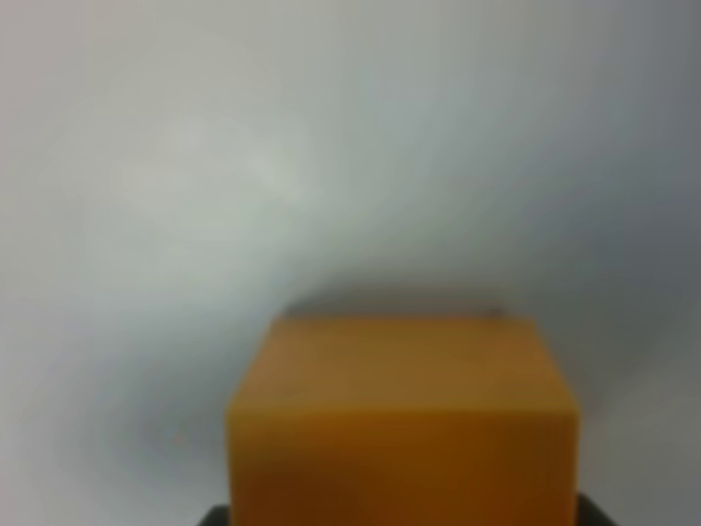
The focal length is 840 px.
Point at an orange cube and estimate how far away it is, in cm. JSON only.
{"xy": [400, 470], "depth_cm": 10.3}
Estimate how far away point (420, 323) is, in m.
0.129
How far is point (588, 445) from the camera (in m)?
0.133
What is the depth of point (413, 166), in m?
0.121
